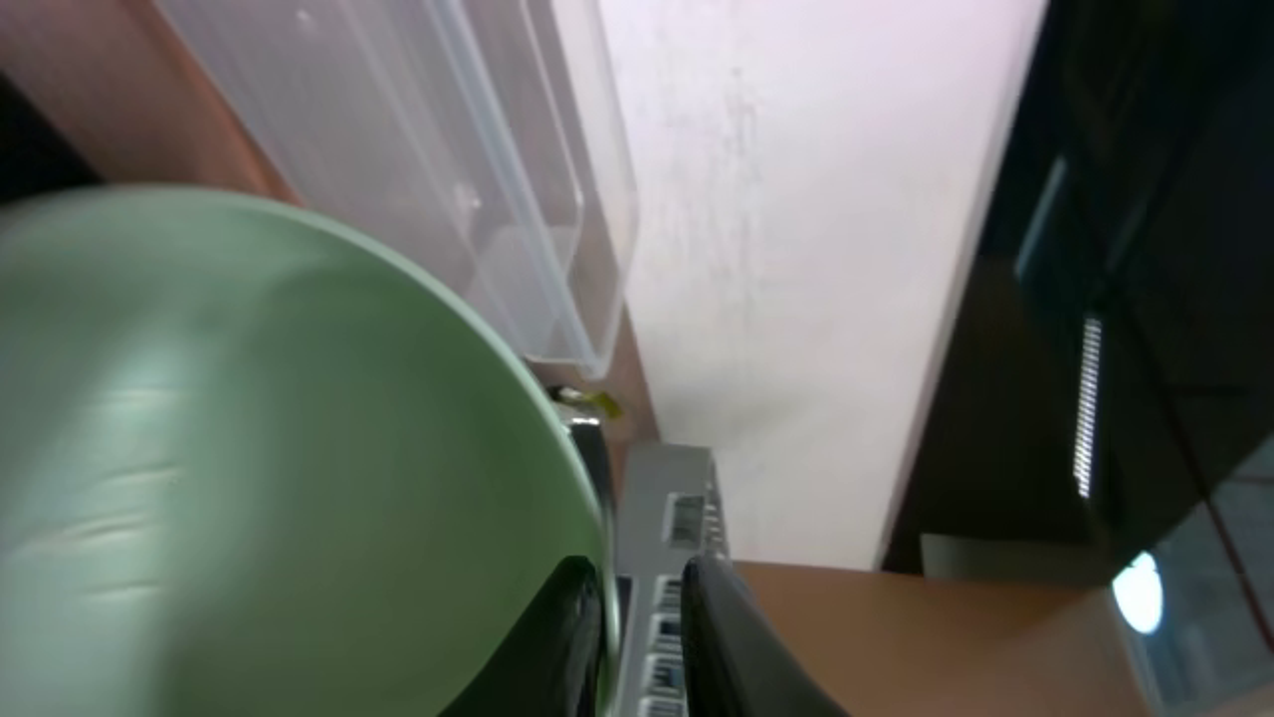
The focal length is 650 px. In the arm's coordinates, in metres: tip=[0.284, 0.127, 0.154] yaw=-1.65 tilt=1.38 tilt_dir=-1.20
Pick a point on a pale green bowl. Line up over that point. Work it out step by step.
Pale green bowl: at (299, 500)
Where the gripper would land: (42, 534)
Gap right in the image ≈ 0.028 m
Gap up in the image ≈ 0.002 m
Image right, in the arm's axes = (cos(yaw), sin(yaw)) = (cos(-1.65), sin(-1.65)) = (-0.079, -0.997)
Image up, in the arm's axes = (-sin(yaw), cos(yaw)) = (0.997, -0.079)
Move = gap right × image right + gap up × image up = 0.028 × (-0.079, -0.997) + 0.002 × (0.997, -0.079) = (0.000, -0.028) m
Goal = tip + move = (0.284, 0.127) + (0.000, -0.028) = (0.284, 0.099) m
Length of the move = √(0.000² + (-0.028)²) = 0.028 m
Already lined up (within 0.02 m)? 0.028 ≥ 0.02, so no
